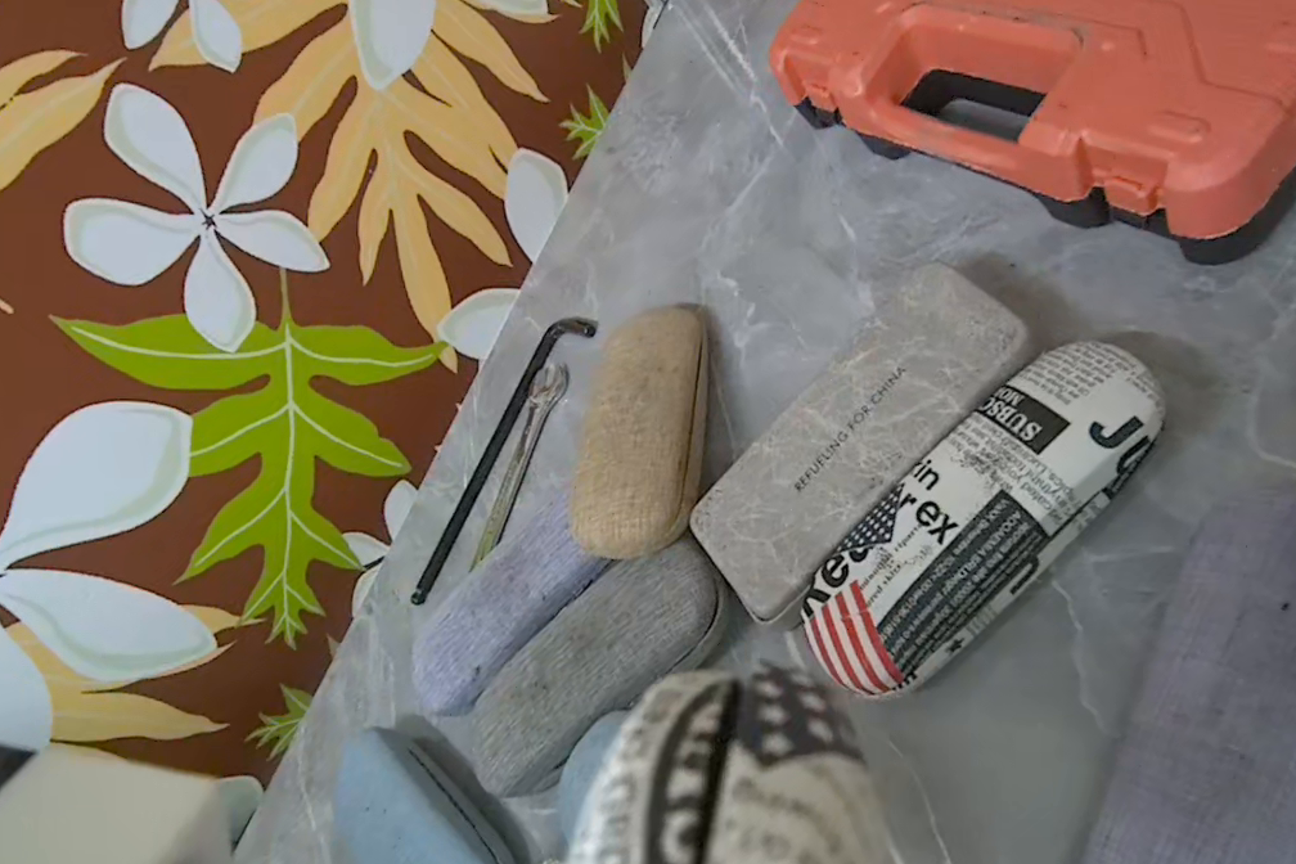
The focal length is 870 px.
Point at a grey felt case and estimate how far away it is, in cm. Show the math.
Pixel: (935, 345)
Edge pixels: (725, 576), (985, 295)
Size in the image = √((985 - 725)² + (576 - 295)²) = 383 px
Real size ≈ 15.7 cm
Depth = focal length · real size / size in the image = 870 · 15.7 / 383 = 35.7 cm
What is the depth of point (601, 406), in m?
0.457
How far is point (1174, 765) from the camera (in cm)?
25.9
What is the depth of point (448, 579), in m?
0.551
